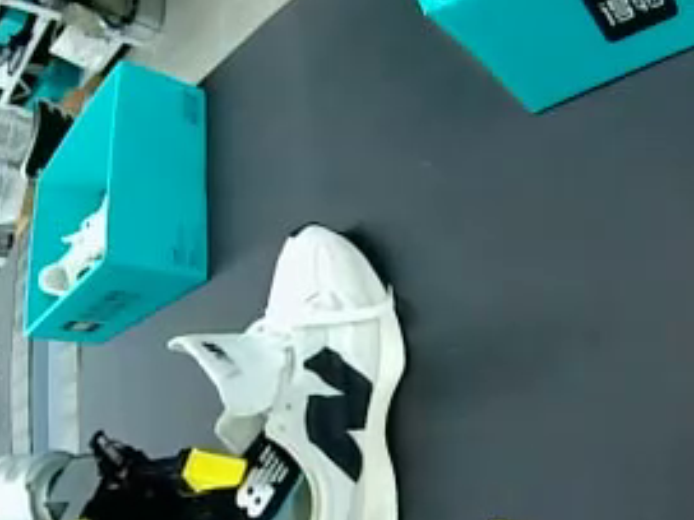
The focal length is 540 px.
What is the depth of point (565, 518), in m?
0.305
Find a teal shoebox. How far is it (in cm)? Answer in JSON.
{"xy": [131, 156], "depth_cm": 60.3}
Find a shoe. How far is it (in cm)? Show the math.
Pixel: (304, 383)
Endpoints: (218, 433), (400, 376)
Size in pixels = sqrt((400 - 218)^2 + (433 - 376)^2) = 191 px
True size: about 14.7 cm
Depth = focal length * true size / size in pixels = 540 * 14.7 / 191 = 41.6 cm
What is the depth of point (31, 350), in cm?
131.9
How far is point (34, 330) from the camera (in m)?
0.776
